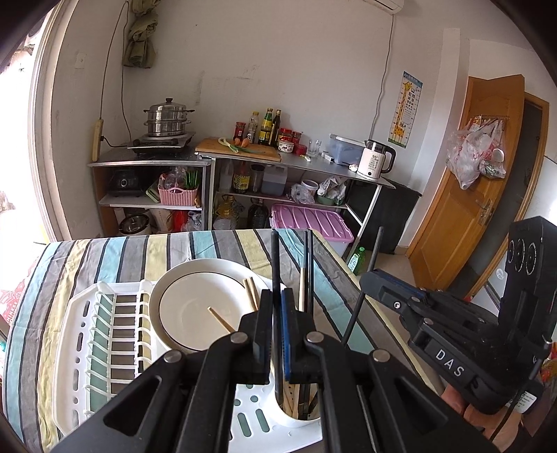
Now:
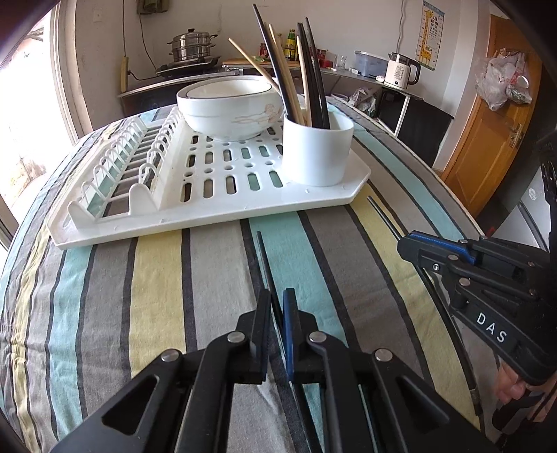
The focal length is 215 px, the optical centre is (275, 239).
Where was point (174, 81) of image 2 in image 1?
[145, 163]
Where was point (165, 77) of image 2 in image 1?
[137, 154]
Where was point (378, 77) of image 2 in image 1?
[352, 166]
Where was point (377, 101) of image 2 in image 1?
[347, 187]
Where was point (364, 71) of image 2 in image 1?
[337, 158]
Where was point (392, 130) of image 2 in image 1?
[361, 220]
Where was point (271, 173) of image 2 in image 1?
[257, 410]
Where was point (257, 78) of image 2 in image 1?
[236, 273]
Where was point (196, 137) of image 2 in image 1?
hidden
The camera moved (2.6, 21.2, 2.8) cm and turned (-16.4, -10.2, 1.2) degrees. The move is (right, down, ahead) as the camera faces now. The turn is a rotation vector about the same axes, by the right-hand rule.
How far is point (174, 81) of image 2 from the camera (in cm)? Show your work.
In image 1: (145, 163)
Lens distortion: too large to triangulate
Depth ≈ 79.3 cm
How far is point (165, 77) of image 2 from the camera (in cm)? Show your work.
In image 1: (137, 154)
Lens distortion: too large to triangulate
Depth ≈ 81.5 cm
